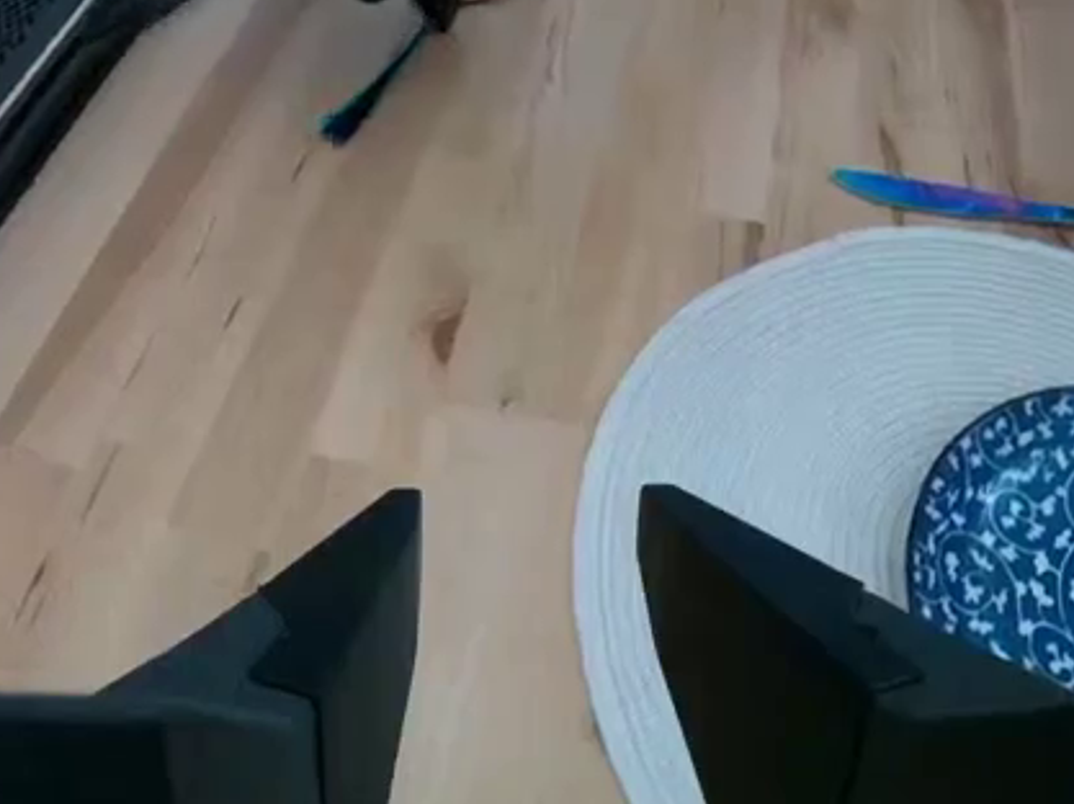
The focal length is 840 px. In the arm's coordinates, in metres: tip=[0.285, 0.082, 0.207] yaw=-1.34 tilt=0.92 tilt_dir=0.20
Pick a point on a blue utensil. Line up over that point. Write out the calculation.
Blue utensil: pixel (905, 194)
Going straight down, the gripper lands at: (470, 772)
Error right in the picture ≈ 0.226 m
Error up in the picture ≈ 0.272 m
Picture right, in the arm's axes = (cos(yaw), sin(yaw)) = (cos(-1.34), sin(-1.34)) = (0.229, -0.973)
Picture up, in the arm's axes = (-sin(yaw), cos(yaw)) = (0.973, 0.229)
Move = error right × picture right + error up × picture up = 0.226 × (0.229, -0.973) + 0.272 × (0.973, 0.229) = (0.316, -0.158) m
Goal = tip + move = (0.285, 0.082) + (0.316, -0.158) = (0.601, -0.076) m
Length of the move = √(0.316² + (-0.158)²) = 0.353 m
Already lined up (within 0.02 m)? 0.353 ≥ 0.02, so no
